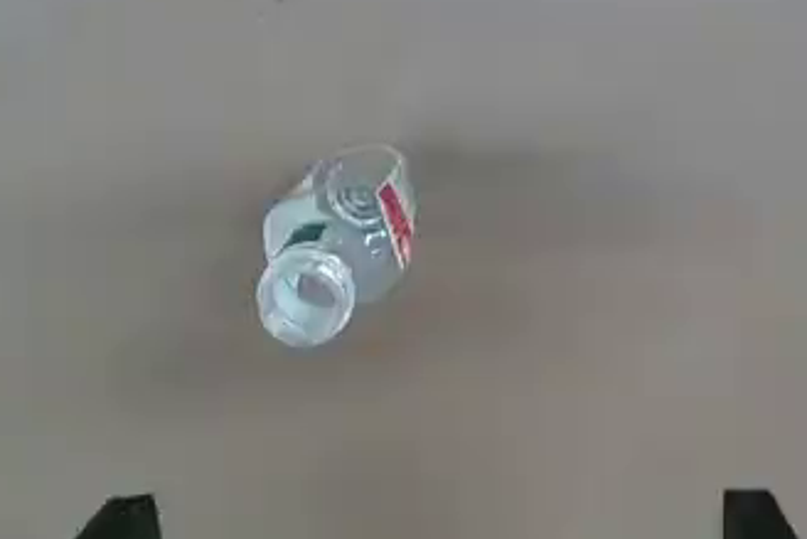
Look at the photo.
Q: Are you pointing at the drink closely enough that the miss is under 5 cm? Return JSON.
A: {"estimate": false}
Q: Looking down the gripper's axis, how far ahead of the tips is the drink? [centimeters] Return JSON.
A: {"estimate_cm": 27.4}
